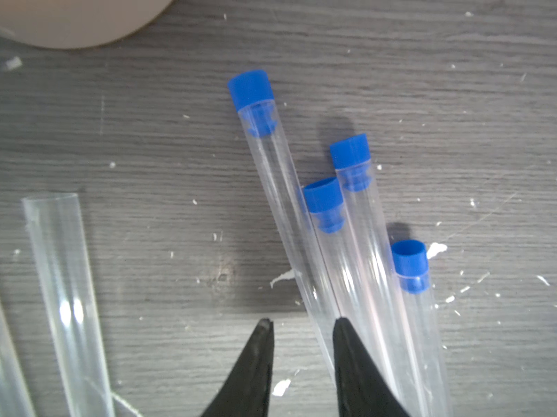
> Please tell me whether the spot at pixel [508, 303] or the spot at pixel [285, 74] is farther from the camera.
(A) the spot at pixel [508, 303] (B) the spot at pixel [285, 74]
(A)
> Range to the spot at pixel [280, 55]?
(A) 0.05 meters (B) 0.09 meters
(B)
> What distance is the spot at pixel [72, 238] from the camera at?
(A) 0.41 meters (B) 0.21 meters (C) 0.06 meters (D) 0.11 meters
(D)
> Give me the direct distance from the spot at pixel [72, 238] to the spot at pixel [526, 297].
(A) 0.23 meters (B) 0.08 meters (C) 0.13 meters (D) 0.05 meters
(A)
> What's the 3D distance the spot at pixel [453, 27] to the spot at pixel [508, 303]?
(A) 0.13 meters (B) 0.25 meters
(A)
